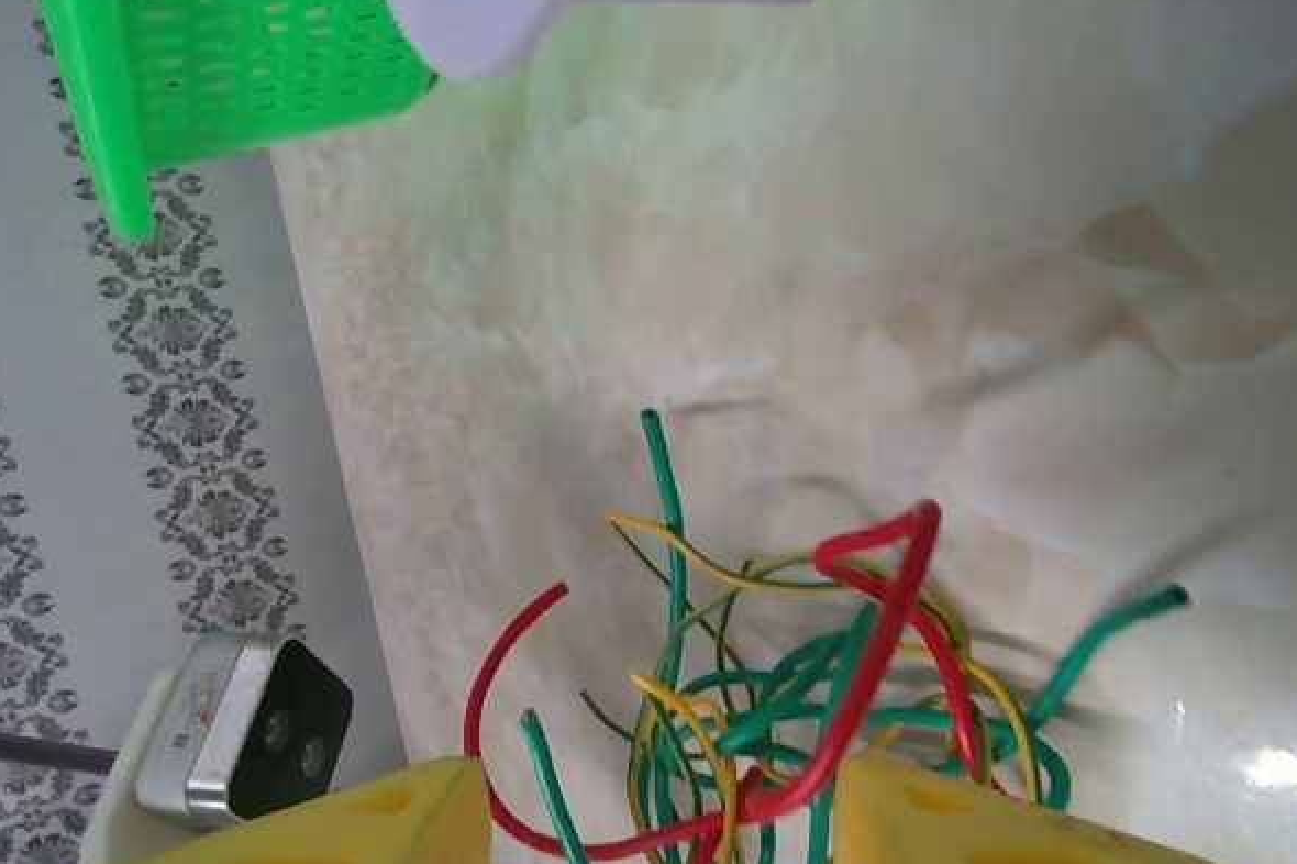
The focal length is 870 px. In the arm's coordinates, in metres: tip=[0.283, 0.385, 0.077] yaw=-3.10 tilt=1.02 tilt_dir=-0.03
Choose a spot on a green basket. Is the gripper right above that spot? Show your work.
Green basket: at (205, 47)
Going straight down, the gripper lands at: (1044, 624)
Gap right in the image ~ -0.170 m
Gap up in the image ~ 0.084 m
Image right, in the arm's axes = (cos(yaw), sin(yaw)) = (cos(-3.10), sin(-3.10)) = (-0.999, -0.042)
Image up, in the arm's axes = (-sin(yaw), cos(yaw)) = (0.042, -0.999)
Move = gap right * image right + gap up * image up = -0.170 * (-0.999, -0.042) + 0.084 * (0.042, -0.999) = (0.173, -0.077) m
Goal = tip + move = (0.283, 0.385) + (0.173, -0.077) = (0.456, 0.308) m
Length of the move = sqrt(0.173**2 + (-0.077)**2) = 0.189 m
Lined up (within 0.02 m)? 0.189 >= 0.02, so no
